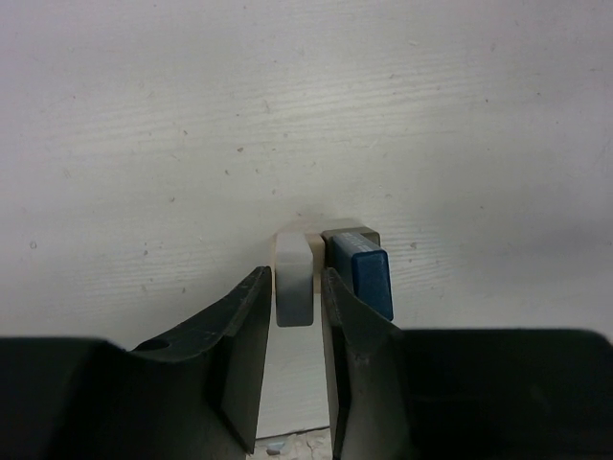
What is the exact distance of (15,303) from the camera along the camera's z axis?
0.22 meters

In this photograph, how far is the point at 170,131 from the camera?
0.22 meters

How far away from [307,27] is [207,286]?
16.6 centimetres

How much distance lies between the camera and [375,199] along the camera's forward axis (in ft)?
0.77

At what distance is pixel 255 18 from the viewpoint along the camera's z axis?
0.703 ft

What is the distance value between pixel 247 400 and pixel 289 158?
6.12 inches

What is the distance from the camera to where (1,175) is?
0.21 metres

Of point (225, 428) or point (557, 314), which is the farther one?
point (557, 314)

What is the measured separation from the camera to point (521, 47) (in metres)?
0.23

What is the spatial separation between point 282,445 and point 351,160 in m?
0.19

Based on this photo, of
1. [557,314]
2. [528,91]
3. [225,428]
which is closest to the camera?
[225,428]

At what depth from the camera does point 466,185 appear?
0.777ft

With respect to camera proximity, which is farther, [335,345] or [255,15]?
[255,15]

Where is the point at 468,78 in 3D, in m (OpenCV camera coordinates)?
(0.097, -0.096, 0.229)

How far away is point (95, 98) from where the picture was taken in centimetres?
21.1

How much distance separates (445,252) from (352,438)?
19.1 centimetres

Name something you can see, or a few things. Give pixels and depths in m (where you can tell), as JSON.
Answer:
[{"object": "tower", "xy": [350, 234]}, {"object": "pale block", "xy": [293, 257], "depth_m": 0.152}, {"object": "blue block", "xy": [369, 280], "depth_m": 0.148}]

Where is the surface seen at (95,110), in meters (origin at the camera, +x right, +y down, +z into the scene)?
(-0.125, -0.070, 0.212)
